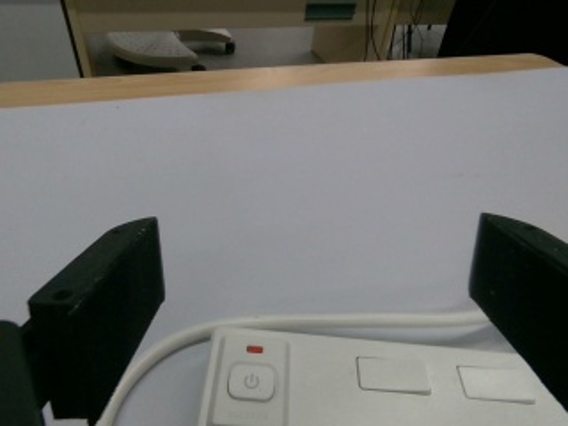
power button visible? Answer yes or no.
Answer: Yes.
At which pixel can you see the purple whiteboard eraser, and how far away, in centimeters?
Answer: Purple whiteboard eraser not visible.
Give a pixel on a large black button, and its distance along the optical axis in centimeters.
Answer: Not in frame.
The spot at pixel x=302, y=291 or the spot at pixel x=439, y=18: which one is farther away from the camera?
Answer: spot at pixel x=439, y=18
